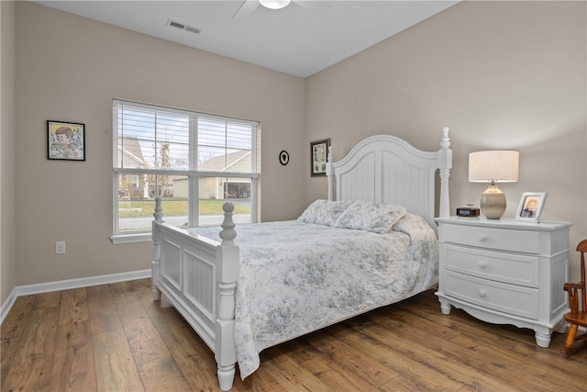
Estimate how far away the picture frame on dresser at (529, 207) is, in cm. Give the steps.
Edges: (535, 192), (526, 221)
Physical size ~ 22.6 cm
Size in pixels = sqrt((535 - 526)**2 + (221 - 192)**2) = 30 px
Focal length ~ 310 px
Distance = focal length * physical size / size in pixels = 310 * 22.6 / 30 = 233.5 cm
